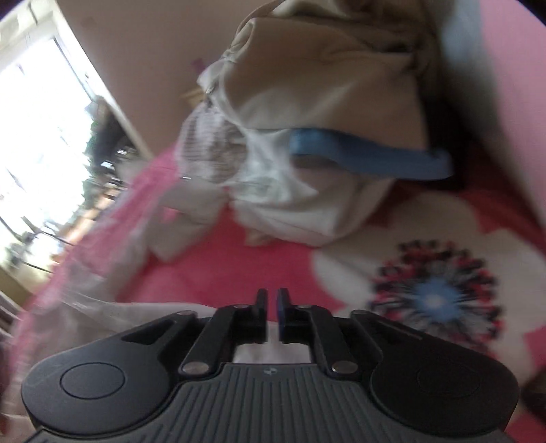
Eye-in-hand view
(1) Is the spot at (470, 329) at less than 40 cm from the camera? Answer yes or no.
Solution: Yes.
(2) how far away is the spot at (470, 329) from the blue strap @ (369, 155)
(Unit: centimetres) Number only.
Solution: 18.0
(3) How far back from the lens is the blue strap @ (369, 155) (centimetres)? Number only.
Solution: 21.5
(4) Depth order question: does the spot at (359, 182) come after the spot at (129, 342) going away from the camera? Answer yes or no.
Solution: Yes.
